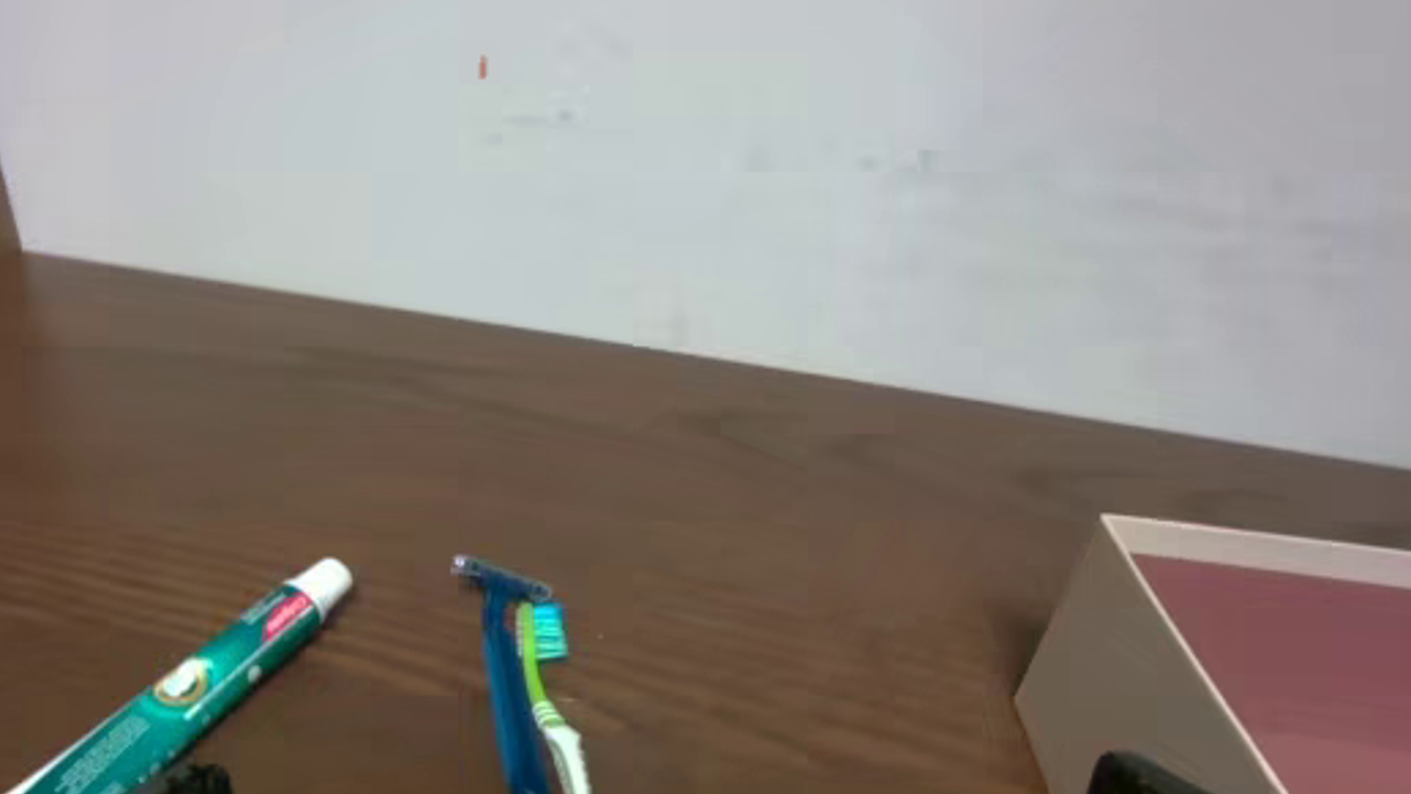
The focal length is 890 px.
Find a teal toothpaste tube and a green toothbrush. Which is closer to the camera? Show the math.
Teal toothpaste tube: pixel (146, 735), depth ≈ 28.2 cm
Green toothbrush: pixel (539, 615), depth ≈ 35.7 cm
Compare the depths: 28.2 < 35.7
Closer to the camera: teal toothpaste tube
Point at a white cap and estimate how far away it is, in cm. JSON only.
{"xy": [326, 579], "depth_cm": 34.6}
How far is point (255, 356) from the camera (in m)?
0.552
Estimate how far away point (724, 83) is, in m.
0.523
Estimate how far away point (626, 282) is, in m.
0.599
